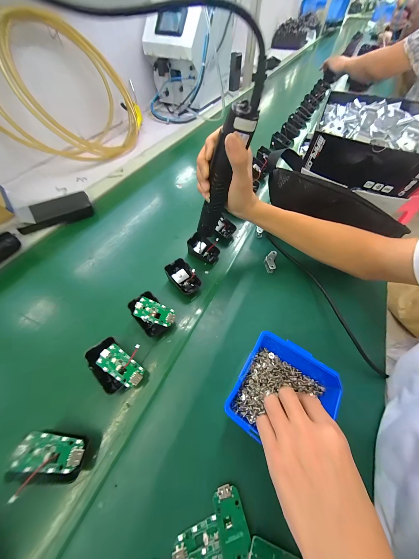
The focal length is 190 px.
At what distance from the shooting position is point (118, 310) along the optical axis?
911mm

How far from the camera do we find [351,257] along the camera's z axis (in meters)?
0.317

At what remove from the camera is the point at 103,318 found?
2.869 feet

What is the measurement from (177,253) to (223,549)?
2.998ft

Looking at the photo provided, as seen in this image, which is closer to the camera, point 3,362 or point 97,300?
point 3,362

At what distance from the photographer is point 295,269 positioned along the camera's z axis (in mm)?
394

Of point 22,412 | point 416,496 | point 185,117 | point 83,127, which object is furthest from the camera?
point 185,117

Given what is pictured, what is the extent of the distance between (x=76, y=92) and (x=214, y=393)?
0.943 meters

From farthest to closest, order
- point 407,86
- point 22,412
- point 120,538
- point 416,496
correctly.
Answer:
point 407,86 → point 22,412 → point 120,538 → point 416,496

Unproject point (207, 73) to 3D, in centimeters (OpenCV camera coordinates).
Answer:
(-1.0, -85.4, 80.4)

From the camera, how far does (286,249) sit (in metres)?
0.415

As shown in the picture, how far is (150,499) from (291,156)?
1.832 feet

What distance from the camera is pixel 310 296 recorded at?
0.355 metres

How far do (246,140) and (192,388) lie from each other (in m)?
0.334

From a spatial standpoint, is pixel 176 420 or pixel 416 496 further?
pixel 176 420

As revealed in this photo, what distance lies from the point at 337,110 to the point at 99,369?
0.689m

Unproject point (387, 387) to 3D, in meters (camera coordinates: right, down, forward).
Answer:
(0.278, 0.169, 0.303)

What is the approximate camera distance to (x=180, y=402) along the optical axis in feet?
0.874

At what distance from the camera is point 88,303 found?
0.857 metres

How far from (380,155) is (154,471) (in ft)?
2.047

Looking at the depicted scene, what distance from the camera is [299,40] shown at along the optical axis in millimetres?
1657

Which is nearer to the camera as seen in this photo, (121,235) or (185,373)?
(185,373)

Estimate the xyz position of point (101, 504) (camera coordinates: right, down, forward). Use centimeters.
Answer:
(-11.9, 24.7, 21.3)
